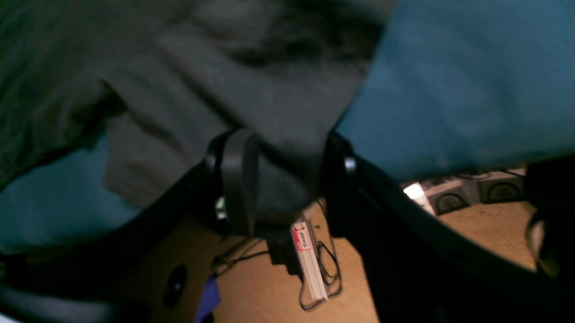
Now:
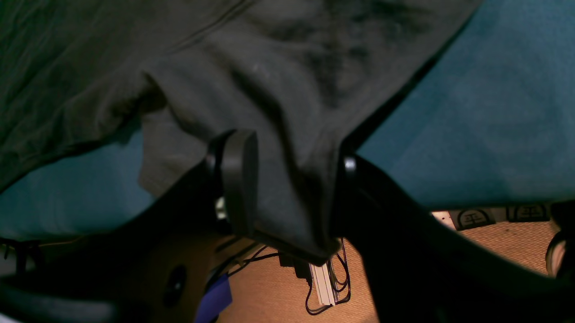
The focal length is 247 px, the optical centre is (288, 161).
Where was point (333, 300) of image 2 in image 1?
[325, 294]
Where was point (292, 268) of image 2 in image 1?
[283, 265]
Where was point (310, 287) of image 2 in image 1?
[302, 283]
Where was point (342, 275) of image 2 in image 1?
[332, 268]
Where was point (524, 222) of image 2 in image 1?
[498, 203]
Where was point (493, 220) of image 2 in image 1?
[468, 203]
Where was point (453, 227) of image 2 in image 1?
[433, 213]
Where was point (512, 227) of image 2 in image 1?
[487, 209]
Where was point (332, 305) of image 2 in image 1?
[325, 298]
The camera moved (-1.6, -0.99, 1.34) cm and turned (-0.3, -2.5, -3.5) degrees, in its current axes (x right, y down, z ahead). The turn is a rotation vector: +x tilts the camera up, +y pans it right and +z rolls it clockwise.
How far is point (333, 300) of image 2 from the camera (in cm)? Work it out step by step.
Match in image 1: (325, 294)
Lens distortion: small
With the camera's turn undone = (325, 294) rotated by (0.3, 2.5, 3.5) degrees = (328, 296)
Shift in x = 328 - 333 = -5 px, too small to triangulate
Depth ≈ 84.8 cm
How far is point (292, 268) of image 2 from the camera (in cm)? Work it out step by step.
Match in image 1: (283, 265)
Lens distortion: small
With the camera's turn undone = (283, 265) rotated by (0.3, 2.5, 3.5) degrees = (287, 263)
Shift in x = 287 - 292 = -5 px, too small to triangulate
Depth ≈ 97.8 cm
